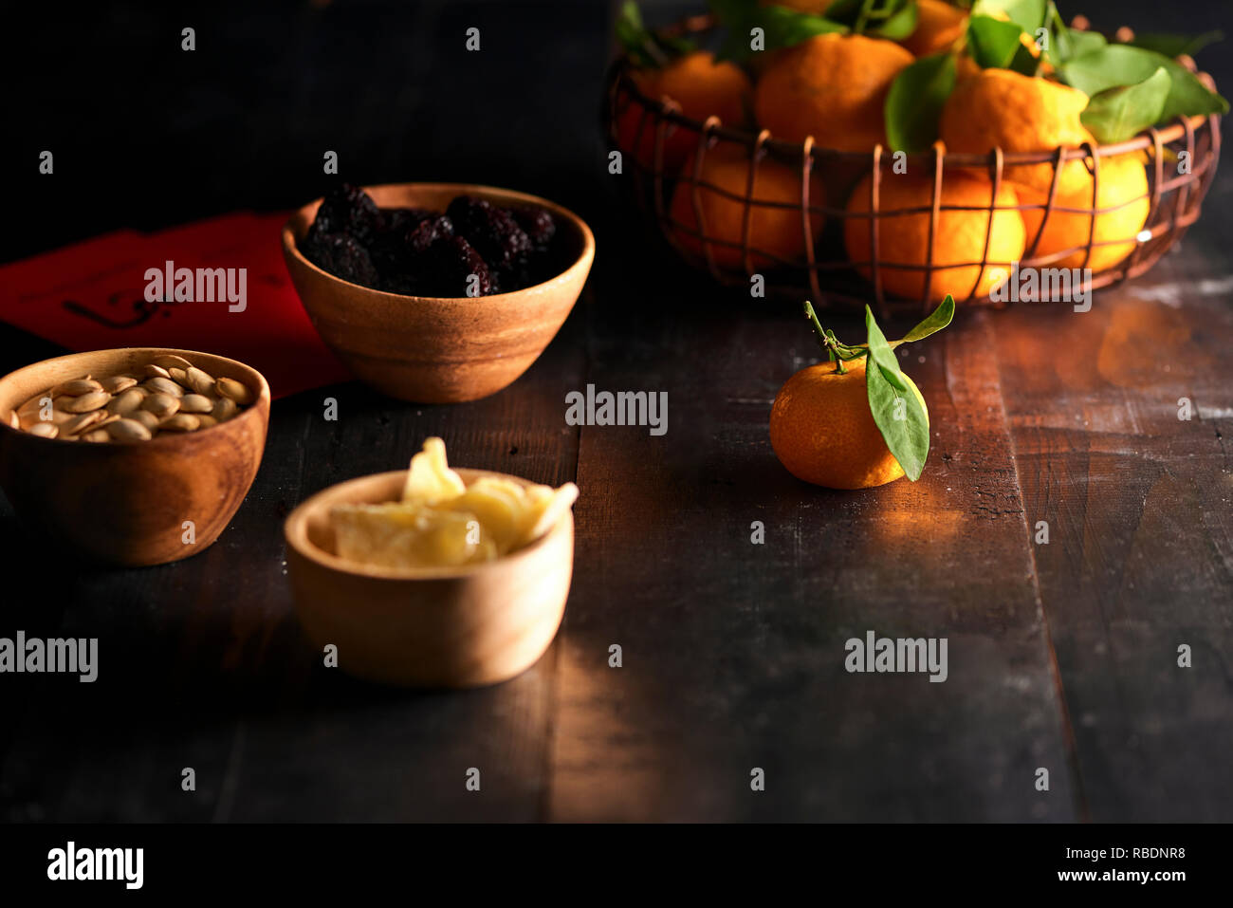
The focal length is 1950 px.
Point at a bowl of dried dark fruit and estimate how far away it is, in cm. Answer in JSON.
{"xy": [438, 284], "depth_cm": 78.1}
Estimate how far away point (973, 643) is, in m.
0.68
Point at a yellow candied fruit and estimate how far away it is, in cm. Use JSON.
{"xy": [447, 517], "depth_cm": 64.0}
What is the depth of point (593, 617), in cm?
69.2
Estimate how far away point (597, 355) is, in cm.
86.3
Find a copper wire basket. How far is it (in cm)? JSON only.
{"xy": [831, 257], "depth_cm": 91.1}
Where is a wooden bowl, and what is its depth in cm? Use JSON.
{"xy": [432, 324], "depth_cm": 76.9}
